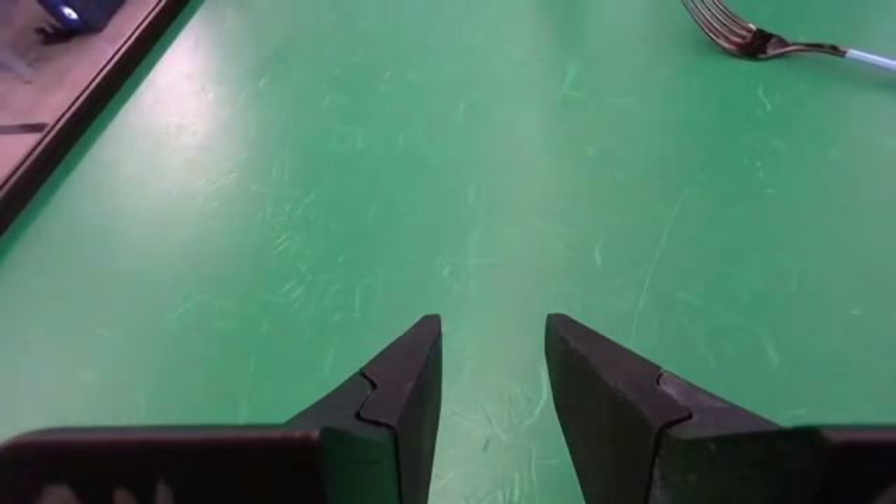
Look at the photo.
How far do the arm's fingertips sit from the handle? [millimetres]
273mm.
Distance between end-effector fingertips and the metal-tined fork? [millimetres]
267mm.
